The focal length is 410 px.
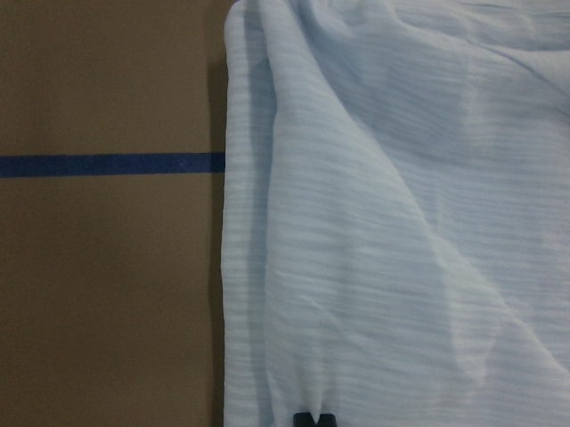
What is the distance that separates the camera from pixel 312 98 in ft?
0.558

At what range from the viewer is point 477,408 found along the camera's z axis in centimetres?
17.8

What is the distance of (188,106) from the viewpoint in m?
0.199

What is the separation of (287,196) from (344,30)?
73mm

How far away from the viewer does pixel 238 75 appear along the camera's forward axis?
7.19 inches

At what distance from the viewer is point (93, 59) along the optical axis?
7.74 inches

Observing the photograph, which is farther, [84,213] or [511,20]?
[511,20]

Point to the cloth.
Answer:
[400,222]

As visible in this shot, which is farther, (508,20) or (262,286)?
(508,20)

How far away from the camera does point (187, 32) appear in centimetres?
20.5

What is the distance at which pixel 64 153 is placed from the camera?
18.8 cm

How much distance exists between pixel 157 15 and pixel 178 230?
0.108m

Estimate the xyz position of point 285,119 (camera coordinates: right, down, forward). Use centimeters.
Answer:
(0.0, -4.0, 17.1)

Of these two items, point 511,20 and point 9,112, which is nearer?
point 9,112

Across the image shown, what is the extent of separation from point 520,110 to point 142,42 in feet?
0.602

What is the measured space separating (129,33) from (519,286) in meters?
0.223

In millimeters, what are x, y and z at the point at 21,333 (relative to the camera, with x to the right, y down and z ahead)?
(-113, 50, 176)

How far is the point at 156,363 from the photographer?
0.598 ft
